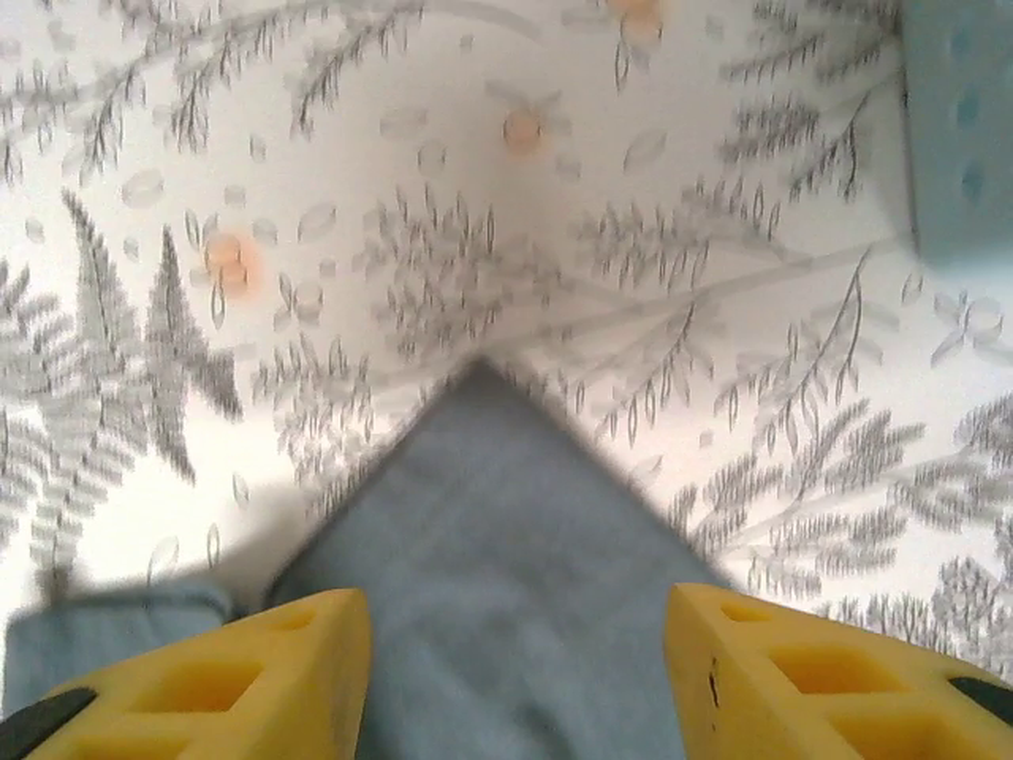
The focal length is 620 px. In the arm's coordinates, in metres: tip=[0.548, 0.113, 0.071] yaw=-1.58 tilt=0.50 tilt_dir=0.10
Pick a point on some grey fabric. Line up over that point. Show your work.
Grey fabric: at (512, 569)
Going straight down, the gripper lands at: (529, 544)
Gap right in the picture ≈ -0.004 m
Gap up in the picture ≈ -0.006 m
Picture right, in the arm's axes = (cos(yaw), sin(yaw)) = (cos(-1.58), sin(-1.58)) = (-0.009, -1.000)
Picture up, in the arm's axes = (-sin(yaw), cos(yaw)) = (1.000, -0.009)
Move = gap right × picture right + gap up × picture up = -0.004 × (-0.009, -1.000) + (-0.006) × (1.000, -0.009) = (-0.006, 0.004) m
Goal = tip + move = (0.548, 0.113) + (-0.006, 0.004) = (0.542, 0.117) m
Distance to move = √((-0.006)² + 0.004²) = 0.007 m
Lined up before the move (within 0.02 m)? 0.007 < 0.02, so yes
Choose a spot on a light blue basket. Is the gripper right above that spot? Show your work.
Light blue basket: at (958, 40)
Going straight down, the gripper lands at: (529, 544)
Gap right in the picture ≈ 0.097 m
Gap up in the picture ≈ 0.111 m
Picture right, in the arm's axes = (cos(yaw), sin(yaw)) = (cos(-1.58), sin(-1.58)) = (-0.009, -1.000)
Picture up, in the arm's axes = (-sin(yaw), cos(yaw)) = (1.000, -0.009)
Move = gap right × picture right + gap up × picture up = 0.097 × (-0.009, -1.000) + 0.111 × (1.000, -0.009) = (0.110, -0.098) m
Goal = tip + move = (0.548, 0.113) + (0.110, -0.098) = (0.658, 0.015) m
Distance to move = √(0.110² + (-0.098)²) = 0.147 m
Lined up (within 0.02 m)? 0.147 ≥ 0.02, so no
